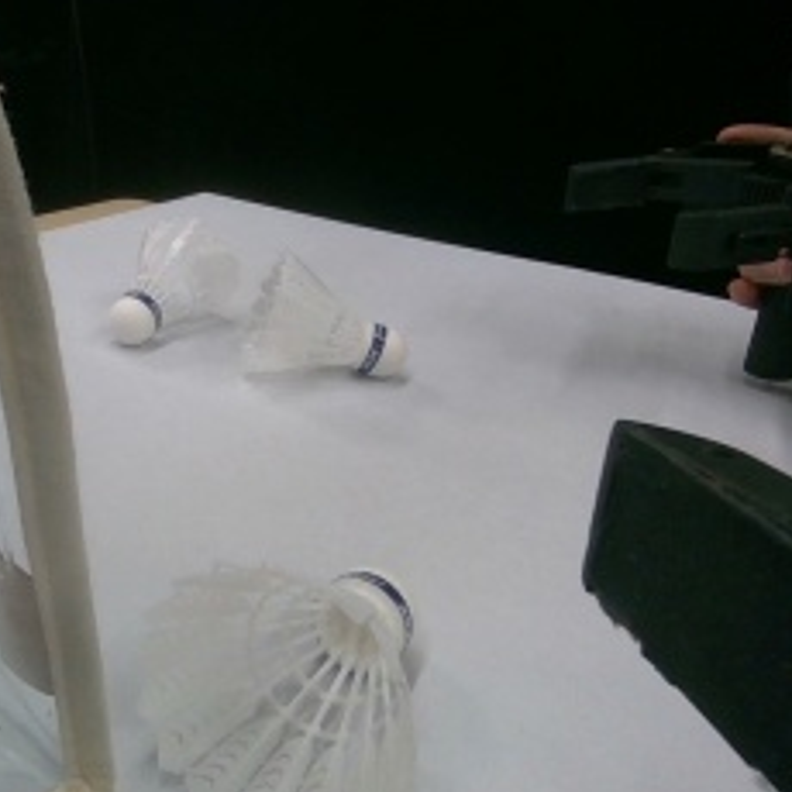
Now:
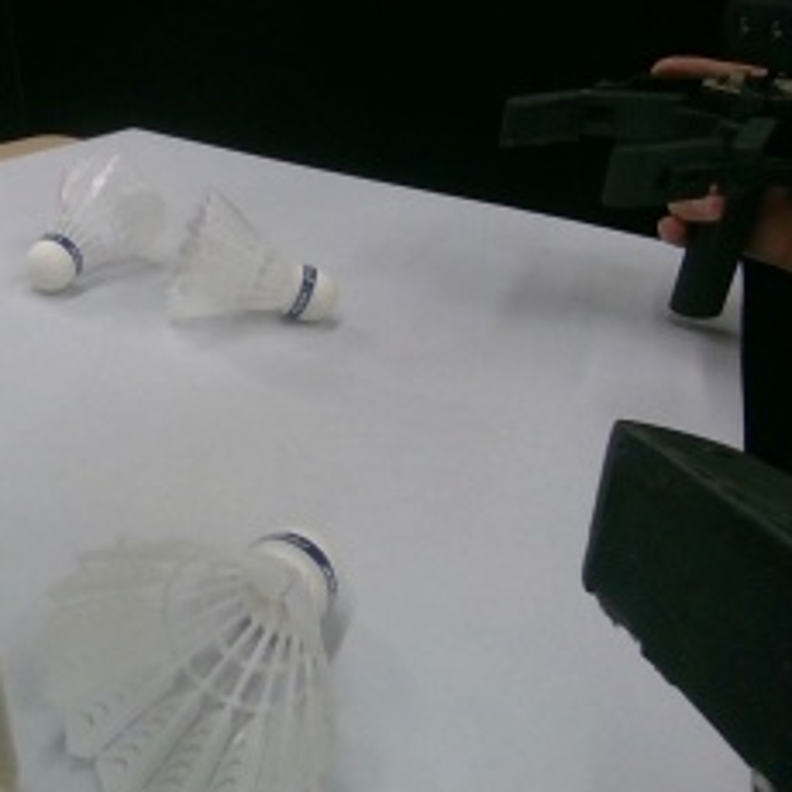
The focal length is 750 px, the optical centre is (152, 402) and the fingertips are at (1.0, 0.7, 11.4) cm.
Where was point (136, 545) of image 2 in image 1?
[228, 572]
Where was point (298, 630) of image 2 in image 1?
[376, 664]
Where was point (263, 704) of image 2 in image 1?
[342, 733]
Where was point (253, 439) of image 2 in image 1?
[327, 486]
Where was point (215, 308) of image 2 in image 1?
[288, 363]
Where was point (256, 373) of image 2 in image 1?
[329, 425]
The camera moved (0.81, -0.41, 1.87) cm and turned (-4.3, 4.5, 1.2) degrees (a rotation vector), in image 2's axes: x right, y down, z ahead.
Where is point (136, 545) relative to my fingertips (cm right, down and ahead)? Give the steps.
In image 1: (228, 572)
Lens distortion: small, but the point shifts too little to triangulate reliably
Estimated depth ≈ 22.8 cm
Right of the camera = (x − centre x) × depth / focal length = (136 − 152) × 22.8 / 750 = -0.5 cm
Down from the camera = (y − centre y) × depth / focal length = (545 − 402) × 22.8 / 750 = 4.3 cm
From the fingertips = (right, down, depth) − fingertips = (-0.5, 4.3, 22.8) − (1.0, 0.7, 11.4) = (-1.5, 3.6, 11.4) cm
Between the fingers? no
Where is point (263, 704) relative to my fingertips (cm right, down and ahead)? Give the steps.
In image 1: (342, 733)
Lens distortion: small
Corrected for the turn = (342, 733) rotated by (4.3, -4.5, -1.2) degrees = (282, 660)
Shift in y = 660 − 704 = -44 px
Pixels from centre = 660 − 402 = 258 px
Depth = (focal length × move down − pixels from centre × move ahead) / shift = (750 × (-0.41) − 258 × 1.87) / (-44) = (-307.5 − 482.46) / (-44) = -789.96 / (-44) = 18.0 cm
Right of the camera = (x − centre x) × depth / focal length = (263 − 152) × 18.0 / 750 = 2.7 cm
Down from the camera = (y − centre y) × depth / focal length = (704 − 402) × 18.0 / 750 = 7.2 cm
From the fingertips = (right, down, depth) − fingertips = (2.7, 7.2, 18.0) − (1.0, 0.7, 11.4) = (1.7, 6.5, 6.6) cm
Between the fingers? no
